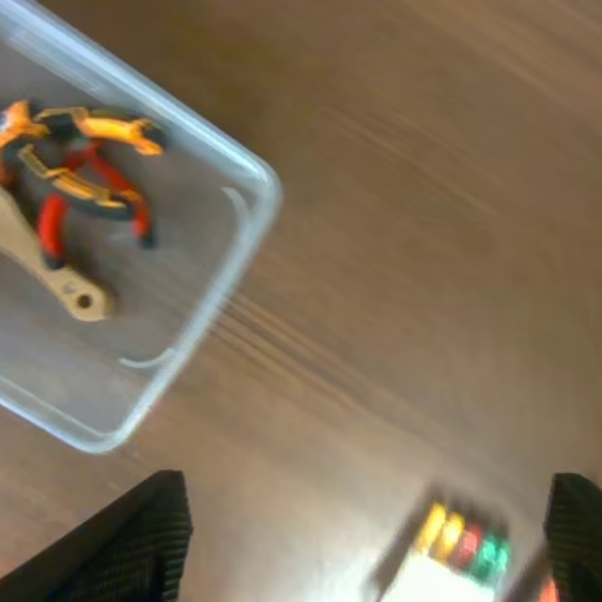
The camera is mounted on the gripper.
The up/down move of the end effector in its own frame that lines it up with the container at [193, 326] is 0.11 m down.
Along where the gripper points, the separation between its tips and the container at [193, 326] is 0.27 m.
